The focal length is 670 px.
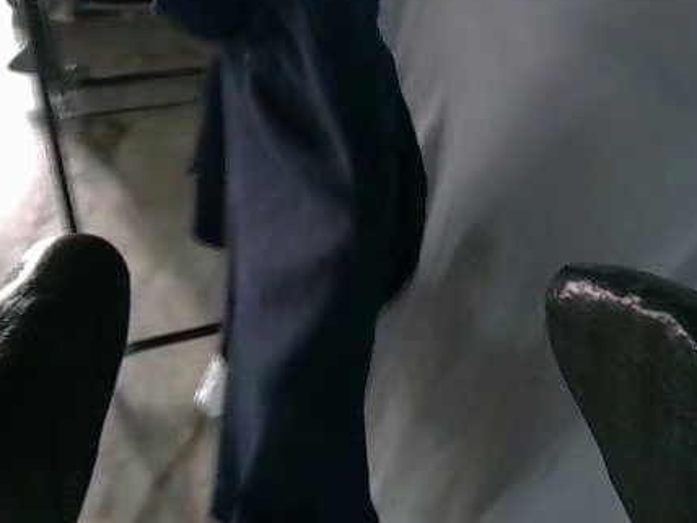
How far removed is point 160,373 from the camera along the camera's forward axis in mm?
870

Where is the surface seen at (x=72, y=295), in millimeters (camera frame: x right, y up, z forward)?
(-34, -4, 78)

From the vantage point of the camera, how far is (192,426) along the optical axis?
83.2 cm

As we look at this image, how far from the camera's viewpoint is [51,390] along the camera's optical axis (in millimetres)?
71

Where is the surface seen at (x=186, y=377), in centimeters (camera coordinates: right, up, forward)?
(-21.7, -15.4, 87.2)

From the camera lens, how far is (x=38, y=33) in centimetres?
72.5

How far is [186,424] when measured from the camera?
83.3 centimetres

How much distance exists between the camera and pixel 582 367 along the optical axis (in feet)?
0.31

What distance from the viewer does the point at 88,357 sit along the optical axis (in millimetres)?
82

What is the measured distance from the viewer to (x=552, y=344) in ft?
0.34

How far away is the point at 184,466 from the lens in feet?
2.62
